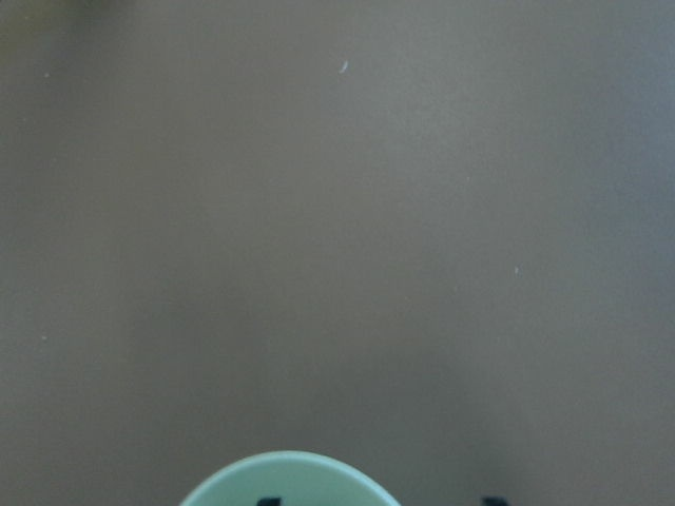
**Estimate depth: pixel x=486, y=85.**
32.0 cm.

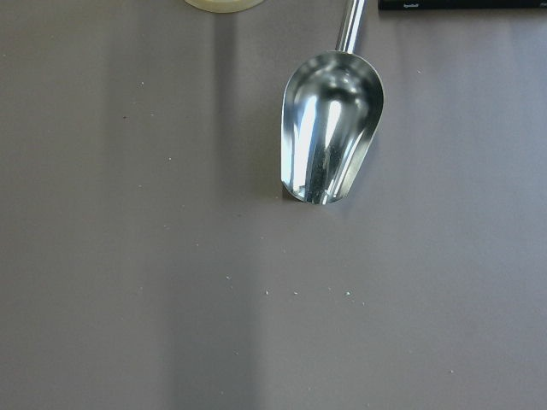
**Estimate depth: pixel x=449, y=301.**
38.6 cm.

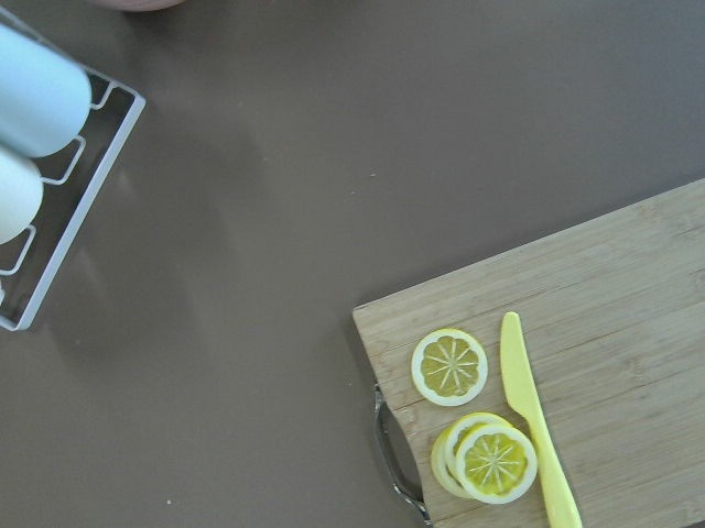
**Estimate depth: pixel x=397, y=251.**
42.1 cm.

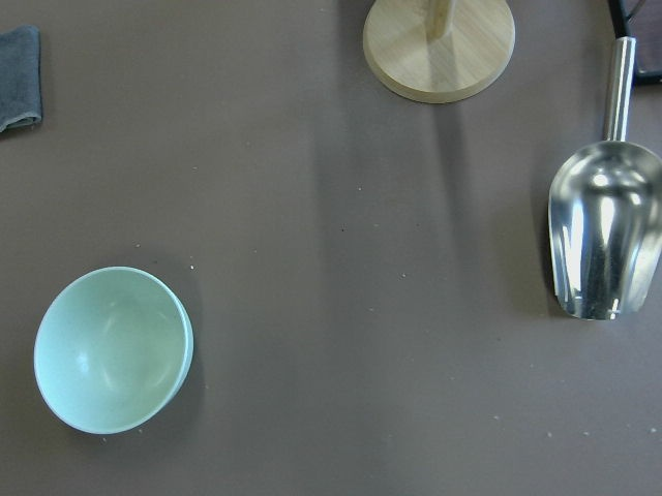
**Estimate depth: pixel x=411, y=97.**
47.0 cm.

